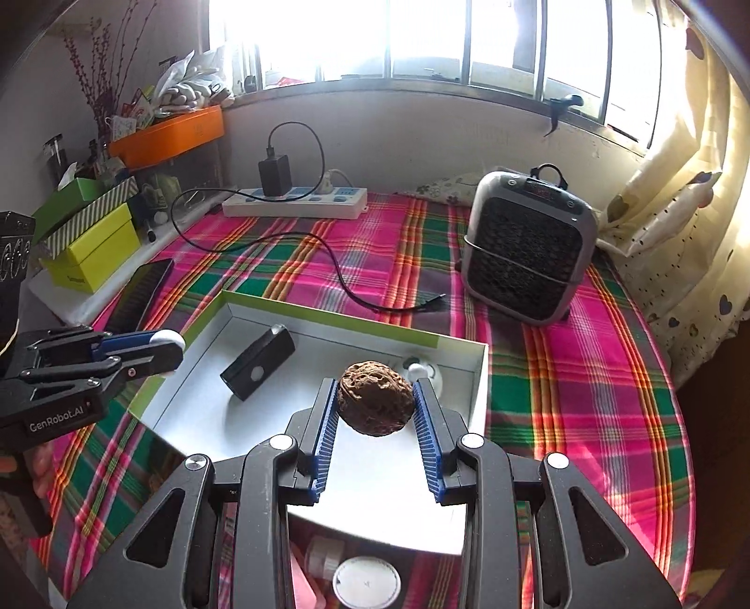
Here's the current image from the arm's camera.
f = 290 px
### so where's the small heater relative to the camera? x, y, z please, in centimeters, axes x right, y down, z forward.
(13.1, -5.6, 21.5)

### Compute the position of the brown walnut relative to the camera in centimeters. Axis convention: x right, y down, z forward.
(0.1, 3.2, 10.1)

